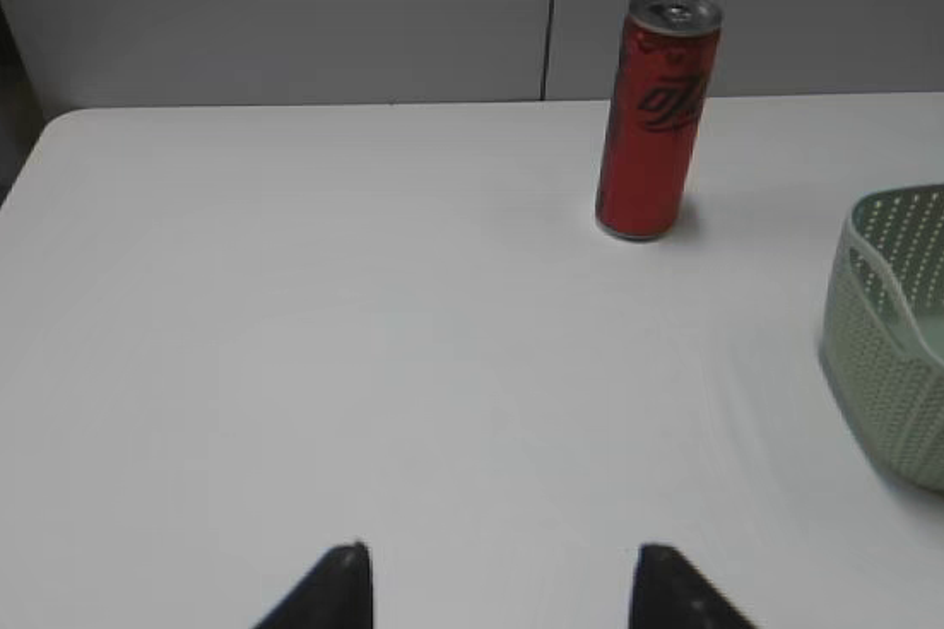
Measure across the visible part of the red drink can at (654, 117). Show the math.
Real span ≈ 5.1 cm
Edges: (611, 110), (697, 124)
Apparent span = √((697 - 611)² + (124 - 110)²) = 87 px
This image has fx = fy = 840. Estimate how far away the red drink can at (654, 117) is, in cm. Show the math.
Distance = focal length × real span / apparent span = 840 × 5.1 / 87 = 49.2 cm
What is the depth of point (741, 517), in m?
0.408
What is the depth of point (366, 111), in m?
0.649
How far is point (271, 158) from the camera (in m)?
0.604
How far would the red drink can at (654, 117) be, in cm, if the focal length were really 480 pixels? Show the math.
Distance = focal length × real span / apparent span = 480 × 5.1 / 87 = 28.1 cm
